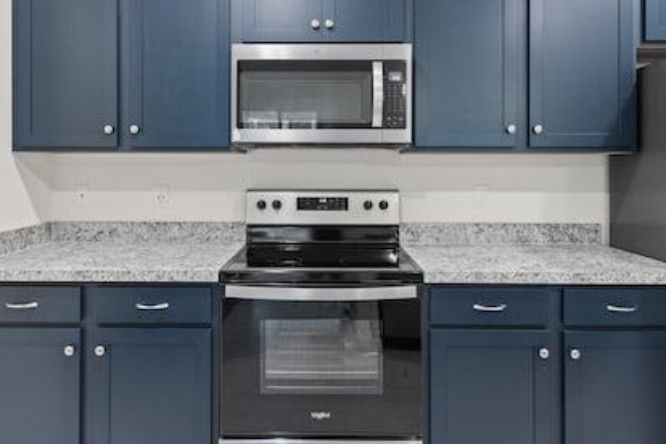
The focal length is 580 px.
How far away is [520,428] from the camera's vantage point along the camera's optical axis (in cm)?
230

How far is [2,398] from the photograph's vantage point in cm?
227

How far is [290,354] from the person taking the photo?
2265 millimetres

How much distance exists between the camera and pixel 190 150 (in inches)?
103

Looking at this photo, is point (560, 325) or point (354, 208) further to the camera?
point (354, 208)

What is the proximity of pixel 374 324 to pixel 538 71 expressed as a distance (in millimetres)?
1315

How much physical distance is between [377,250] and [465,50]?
1.01 m

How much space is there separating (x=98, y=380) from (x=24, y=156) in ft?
3.81

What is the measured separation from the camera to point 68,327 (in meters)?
2.26

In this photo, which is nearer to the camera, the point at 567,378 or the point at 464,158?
the point at 567,378

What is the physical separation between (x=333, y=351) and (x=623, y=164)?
1.63 m

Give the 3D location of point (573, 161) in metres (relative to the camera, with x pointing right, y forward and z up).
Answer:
(1.21, 2.91, 0.31)

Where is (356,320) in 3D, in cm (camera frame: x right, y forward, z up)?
(9, 224, -37)

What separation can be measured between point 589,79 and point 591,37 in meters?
0.18

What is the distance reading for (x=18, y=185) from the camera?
2.68 meters

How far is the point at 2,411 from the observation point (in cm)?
228

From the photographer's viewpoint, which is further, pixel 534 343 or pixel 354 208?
pixel 354 208

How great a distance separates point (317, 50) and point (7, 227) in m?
1.58

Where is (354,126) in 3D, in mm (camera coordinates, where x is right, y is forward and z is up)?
(94, 2494, 418)

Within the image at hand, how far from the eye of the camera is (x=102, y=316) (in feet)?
7.42

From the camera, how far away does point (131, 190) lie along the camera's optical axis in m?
2.97
